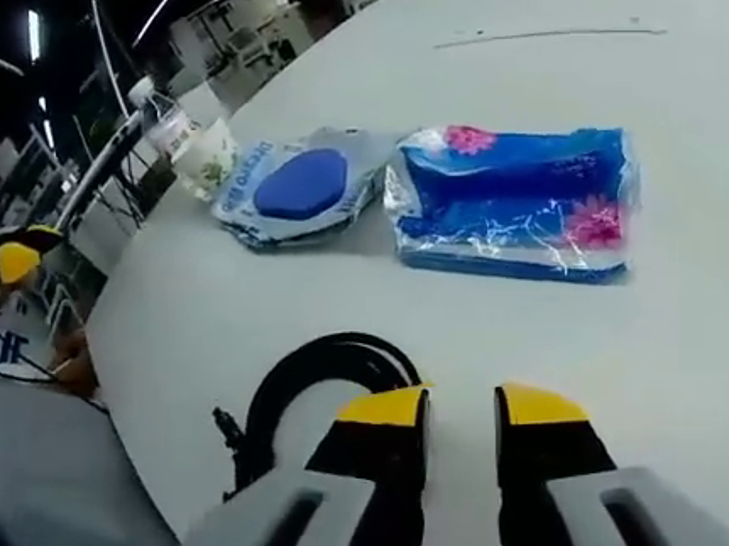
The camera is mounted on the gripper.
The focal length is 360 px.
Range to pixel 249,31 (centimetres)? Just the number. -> 373.2
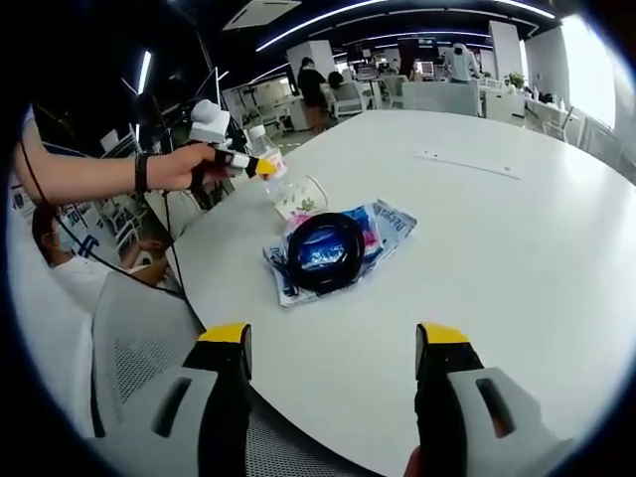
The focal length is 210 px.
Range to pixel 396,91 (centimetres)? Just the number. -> 202.1
